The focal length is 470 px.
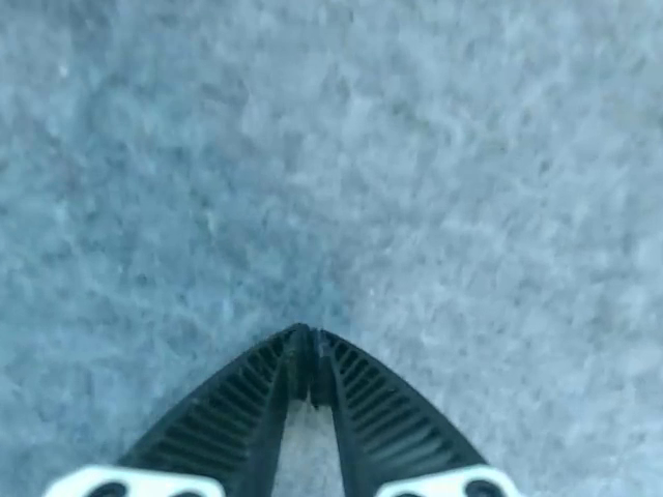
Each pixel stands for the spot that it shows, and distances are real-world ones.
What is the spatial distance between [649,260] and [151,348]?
130mm

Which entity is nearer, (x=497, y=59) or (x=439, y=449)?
(x=439, y=449)

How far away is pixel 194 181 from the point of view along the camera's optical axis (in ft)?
0.39

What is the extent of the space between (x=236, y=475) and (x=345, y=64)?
0.10 metres

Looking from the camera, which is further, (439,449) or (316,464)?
(316,464)

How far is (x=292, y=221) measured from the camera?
119 millimetres

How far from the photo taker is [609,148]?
12.1 centimetres

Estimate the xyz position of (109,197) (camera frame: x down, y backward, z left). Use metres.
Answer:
(-0.013, -0.117, 0.059)

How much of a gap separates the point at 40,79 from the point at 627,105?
0.15 m

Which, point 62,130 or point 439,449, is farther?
point 62,130

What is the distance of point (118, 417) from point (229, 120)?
0.261ft

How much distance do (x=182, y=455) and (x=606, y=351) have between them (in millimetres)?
105

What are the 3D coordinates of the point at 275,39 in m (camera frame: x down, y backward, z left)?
(-0.052, -0.118, 0.017)

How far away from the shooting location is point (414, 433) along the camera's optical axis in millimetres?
88

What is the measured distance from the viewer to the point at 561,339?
122mm

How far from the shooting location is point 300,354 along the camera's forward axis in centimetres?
11.1

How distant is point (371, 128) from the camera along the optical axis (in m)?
0.12

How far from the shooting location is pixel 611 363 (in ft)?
0.40

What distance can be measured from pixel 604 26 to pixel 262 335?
119 millimetres

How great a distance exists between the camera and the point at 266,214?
0.389ft

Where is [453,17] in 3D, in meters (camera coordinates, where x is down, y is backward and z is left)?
(-0.059, -0.119, -0.028)
